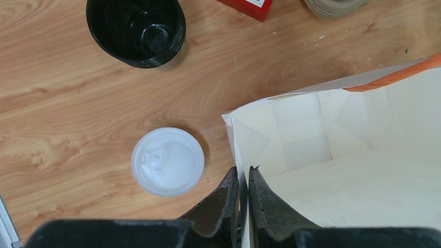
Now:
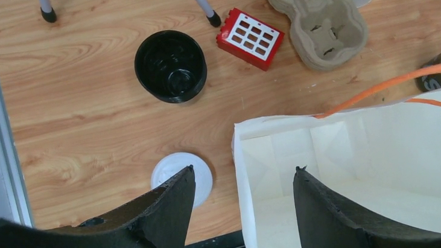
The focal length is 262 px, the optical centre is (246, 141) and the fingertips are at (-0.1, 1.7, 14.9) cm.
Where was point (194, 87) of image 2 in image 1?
[171, 46]
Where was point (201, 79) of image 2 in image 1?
[178, 36]
